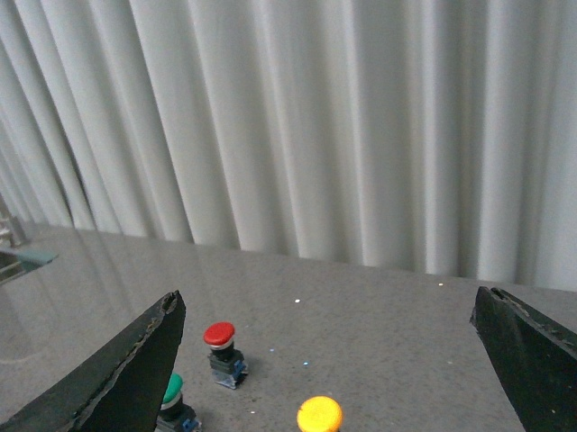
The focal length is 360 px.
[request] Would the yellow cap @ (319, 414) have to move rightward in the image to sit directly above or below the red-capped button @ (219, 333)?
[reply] no
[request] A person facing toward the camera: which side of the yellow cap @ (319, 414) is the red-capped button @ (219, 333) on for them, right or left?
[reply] right
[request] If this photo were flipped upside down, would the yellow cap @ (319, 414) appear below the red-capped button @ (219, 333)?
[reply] no
